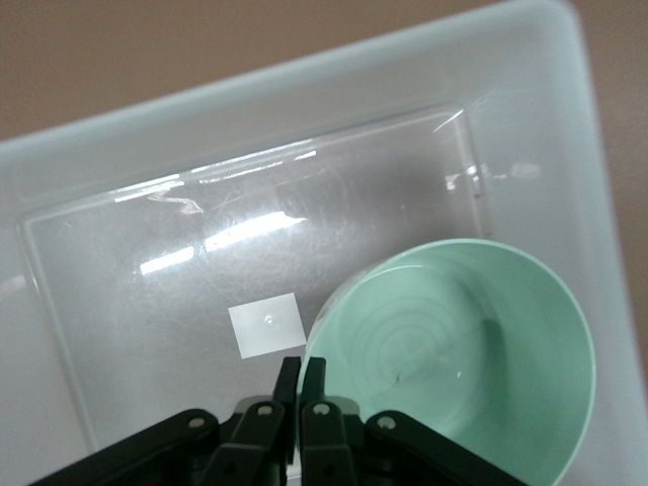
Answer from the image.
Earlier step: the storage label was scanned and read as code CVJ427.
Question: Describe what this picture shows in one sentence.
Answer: A black two-fingered gripper is at the rim of a pale green bowl in a translucent plastic bin, which has a small white square on its base and sits on a brown surface.

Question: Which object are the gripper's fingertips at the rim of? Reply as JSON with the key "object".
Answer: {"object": "green bowl"}

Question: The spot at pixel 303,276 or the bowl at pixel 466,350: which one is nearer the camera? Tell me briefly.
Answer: The bowl at pixel 466,350, it seems.

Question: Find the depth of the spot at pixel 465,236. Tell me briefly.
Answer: About 25.1 cm from the camera.

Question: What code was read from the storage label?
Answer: The storage label was read as code CVJ427.

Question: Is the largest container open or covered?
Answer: Open, with no lid

